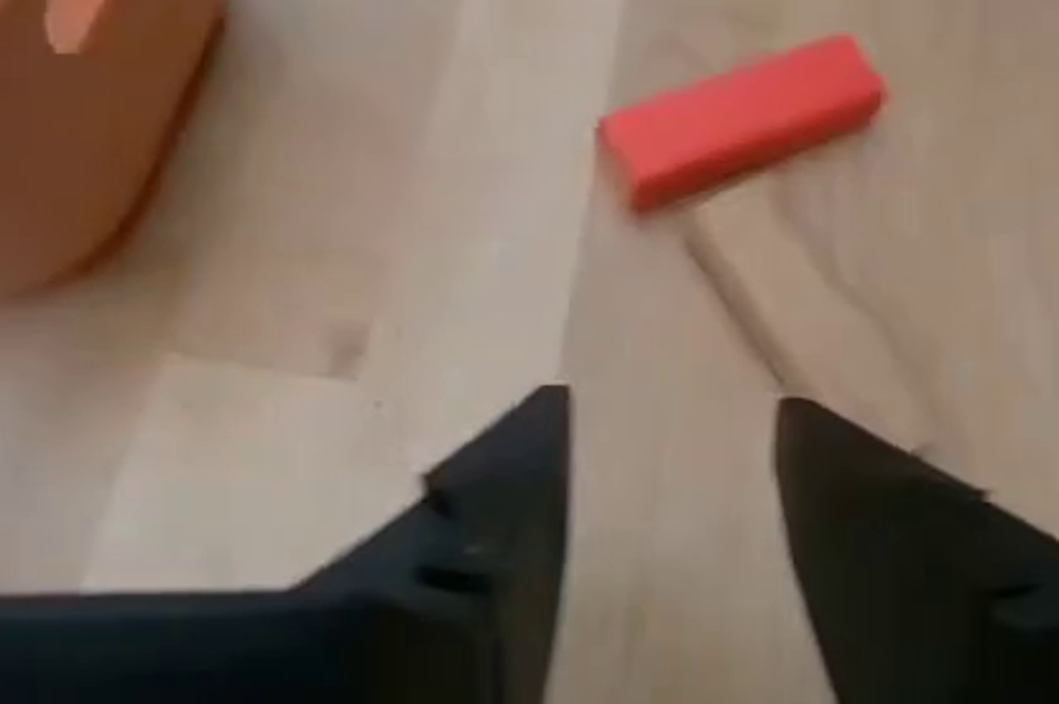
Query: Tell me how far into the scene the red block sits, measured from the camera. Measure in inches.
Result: 9
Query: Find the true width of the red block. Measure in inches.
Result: 1
